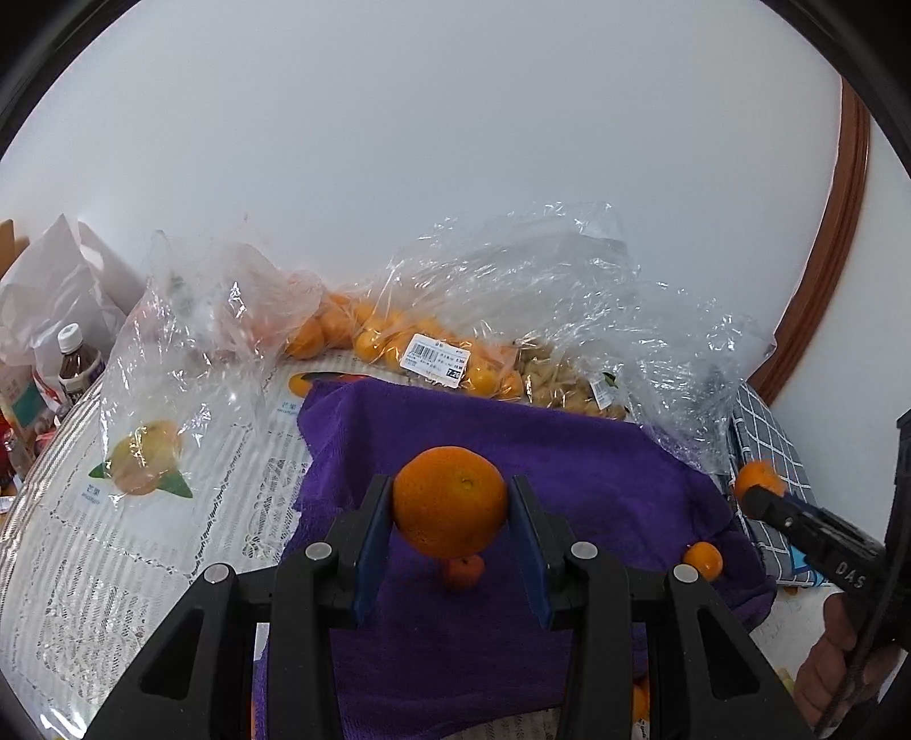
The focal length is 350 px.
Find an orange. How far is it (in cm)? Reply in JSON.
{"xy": [449, 501], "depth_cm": 10.5}
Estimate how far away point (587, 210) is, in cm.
25.4
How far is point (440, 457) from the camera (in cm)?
11.5
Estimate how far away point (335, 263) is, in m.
0.354
